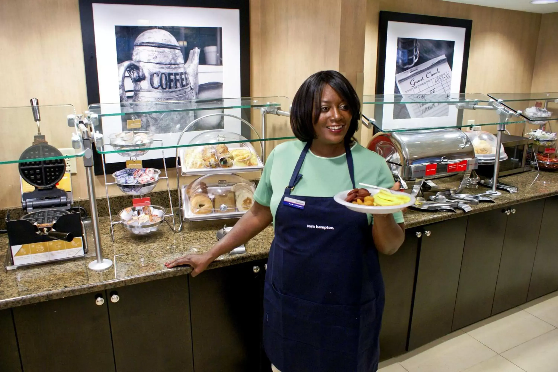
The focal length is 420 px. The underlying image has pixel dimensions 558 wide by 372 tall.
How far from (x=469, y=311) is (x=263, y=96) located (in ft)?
6.12

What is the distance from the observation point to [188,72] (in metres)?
2.31

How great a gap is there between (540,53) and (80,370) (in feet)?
15.7

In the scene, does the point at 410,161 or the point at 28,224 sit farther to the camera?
the point at 410,161

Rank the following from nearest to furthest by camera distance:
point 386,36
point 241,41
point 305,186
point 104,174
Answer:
1. point 305,186
2. point 104,174
3. point 241,41
4. point 386,36

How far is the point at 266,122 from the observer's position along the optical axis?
6.69 ft

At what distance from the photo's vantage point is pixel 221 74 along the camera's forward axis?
240 centimetres

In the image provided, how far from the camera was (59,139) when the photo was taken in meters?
1.60

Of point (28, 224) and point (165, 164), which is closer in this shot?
point (28, 224)

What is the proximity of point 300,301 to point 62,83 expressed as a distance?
154cm

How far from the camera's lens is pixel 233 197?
7.07 ft

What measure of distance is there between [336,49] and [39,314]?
169 centimetres

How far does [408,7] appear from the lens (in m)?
3.42

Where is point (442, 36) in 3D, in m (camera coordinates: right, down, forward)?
(1.40, -1.28, 3.62)

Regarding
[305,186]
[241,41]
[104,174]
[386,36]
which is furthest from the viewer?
[386,36]

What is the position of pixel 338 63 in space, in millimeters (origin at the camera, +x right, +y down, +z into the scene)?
(287, -591, 2043)

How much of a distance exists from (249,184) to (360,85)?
77 cm

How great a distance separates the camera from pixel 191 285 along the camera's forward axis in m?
1.77

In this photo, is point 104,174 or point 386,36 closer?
point 104,174

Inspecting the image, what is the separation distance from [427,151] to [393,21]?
4.81 feet

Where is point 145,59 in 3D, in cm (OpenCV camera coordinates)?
(-69, -65, 219)

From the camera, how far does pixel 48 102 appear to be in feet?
6.72

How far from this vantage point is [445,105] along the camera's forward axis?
2.61 metres
